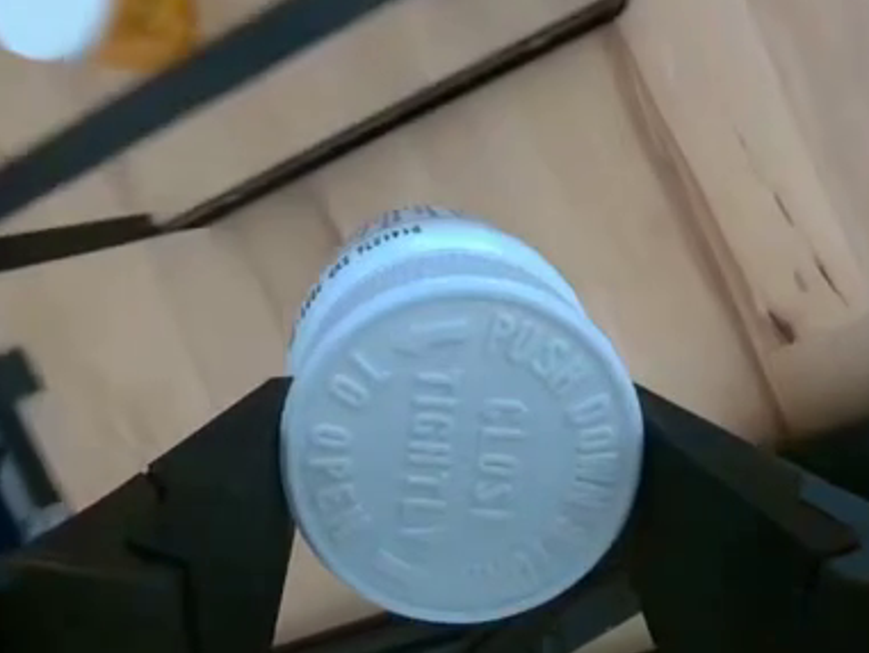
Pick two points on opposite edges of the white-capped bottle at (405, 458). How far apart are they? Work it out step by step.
Physical span: about 4.4 cm
Edge pixels: (306, 538), (586, 314)
Span in pixels = sqrt((586 - 306)^2 + (538 - 314)^2) = 359 px
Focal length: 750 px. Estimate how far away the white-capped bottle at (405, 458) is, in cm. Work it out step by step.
Distance = focal length * physical span / span in pixels = 750 * 4.4 / 359 = 9.2 cm
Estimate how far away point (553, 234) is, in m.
0.31
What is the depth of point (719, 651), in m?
0.07
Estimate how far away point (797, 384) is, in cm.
29.7
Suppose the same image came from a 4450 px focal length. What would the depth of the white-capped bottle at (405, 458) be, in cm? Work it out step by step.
Distance = focal length * physical span / span in pixels = 4450 * 4.4 / 359 = 54.5 cm
